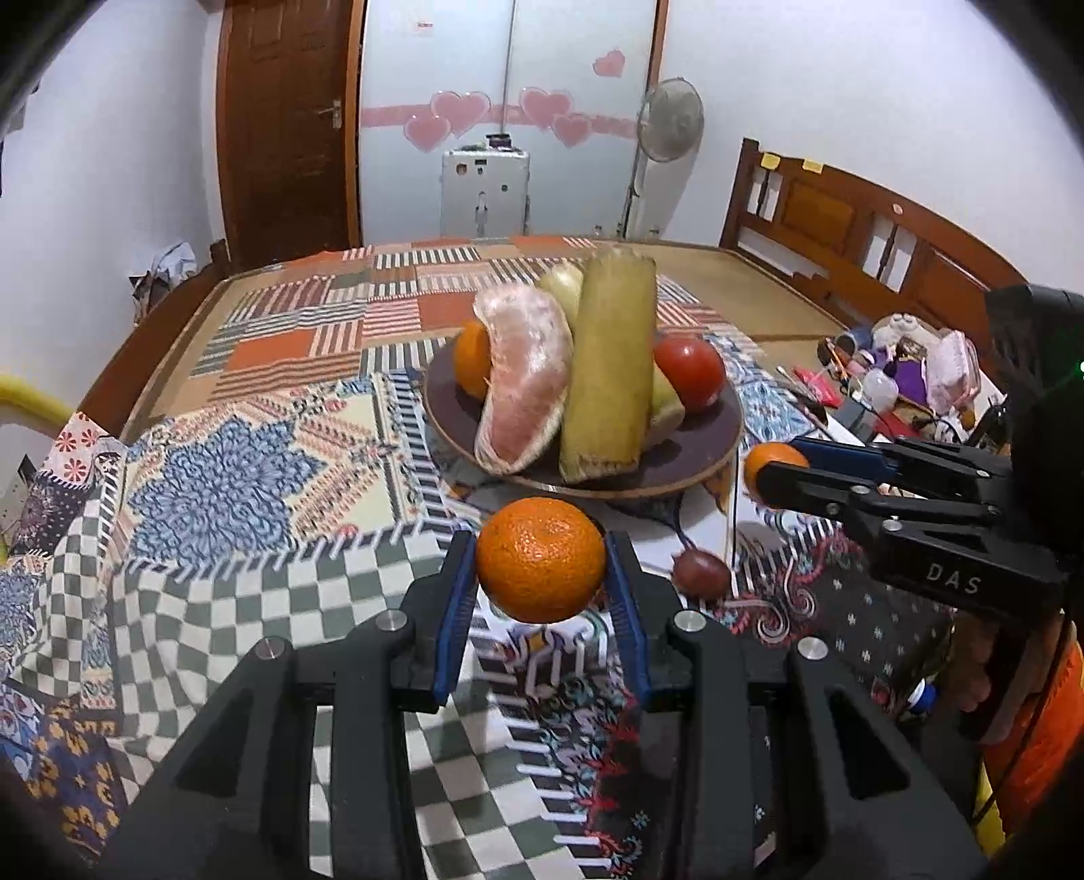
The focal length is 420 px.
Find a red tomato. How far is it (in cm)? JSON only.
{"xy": [694, 367], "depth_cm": 22.9}
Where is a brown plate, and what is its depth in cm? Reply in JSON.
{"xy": [698, 450], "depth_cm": 21.9}
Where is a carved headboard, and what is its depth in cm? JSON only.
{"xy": [860, 230], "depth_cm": 92.5}
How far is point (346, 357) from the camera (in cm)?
63.4
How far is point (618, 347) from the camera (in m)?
0.175
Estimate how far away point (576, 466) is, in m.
0.175
